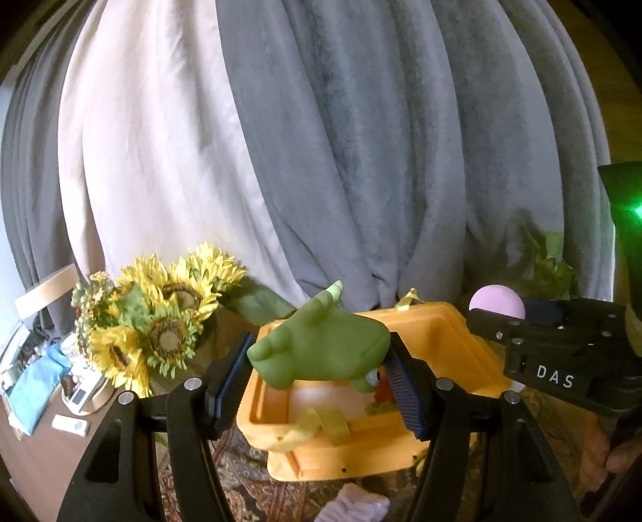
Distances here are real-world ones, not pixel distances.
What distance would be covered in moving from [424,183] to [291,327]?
30.6 centimetres

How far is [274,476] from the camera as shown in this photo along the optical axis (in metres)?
0.235

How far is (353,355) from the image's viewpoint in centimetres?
9.6

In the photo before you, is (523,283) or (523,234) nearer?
(523,283)

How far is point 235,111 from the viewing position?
0.353m

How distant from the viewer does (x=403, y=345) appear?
3.84 inches

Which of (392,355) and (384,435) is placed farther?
(384,435)

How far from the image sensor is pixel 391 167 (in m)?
0.341

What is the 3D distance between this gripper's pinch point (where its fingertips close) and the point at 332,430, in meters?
0.111

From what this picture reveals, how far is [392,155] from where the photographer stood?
338mm

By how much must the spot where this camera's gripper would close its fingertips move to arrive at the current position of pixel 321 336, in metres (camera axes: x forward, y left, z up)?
(-0.031, -0.002, 0.008)

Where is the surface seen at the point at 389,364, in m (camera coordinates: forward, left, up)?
(0.097, -0.031, -0.039)

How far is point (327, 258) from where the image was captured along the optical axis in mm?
392

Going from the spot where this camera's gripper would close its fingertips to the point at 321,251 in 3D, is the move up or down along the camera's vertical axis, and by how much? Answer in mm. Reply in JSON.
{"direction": "up", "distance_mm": 67}

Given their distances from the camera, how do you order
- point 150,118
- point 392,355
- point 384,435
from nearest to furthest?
point 392,355 → point 384,435 → point 150,118

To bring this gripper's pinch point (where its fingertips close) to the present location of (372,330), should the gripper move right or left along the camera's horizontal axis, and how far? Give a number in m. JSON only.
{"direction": "right", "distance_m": 0.024}

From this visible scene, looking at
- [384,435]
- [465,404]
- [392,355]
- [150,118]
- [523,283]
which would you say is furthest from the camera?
[150,118]

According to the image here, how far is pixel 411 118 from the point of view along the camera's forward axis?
30.1 centimetres

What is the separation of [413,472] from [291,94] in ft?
1.734

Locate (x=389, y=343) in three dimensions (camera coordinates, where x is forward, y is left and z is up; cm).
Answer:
(10.2, -3.1, -3.1)

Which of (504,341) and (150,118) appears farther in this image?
(150,118)

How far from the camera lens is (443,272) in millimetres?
363

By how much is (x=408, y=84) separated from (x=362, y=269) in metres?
0.310

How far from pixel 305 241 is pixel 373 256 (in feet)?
0.377

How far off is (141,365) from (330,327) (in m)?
0.209

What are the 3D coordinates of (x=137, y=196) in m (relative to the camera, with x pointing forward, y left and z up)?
(0.336, 0.319, 0.135)

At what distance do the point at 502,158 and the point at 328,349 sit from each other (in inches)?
15.99
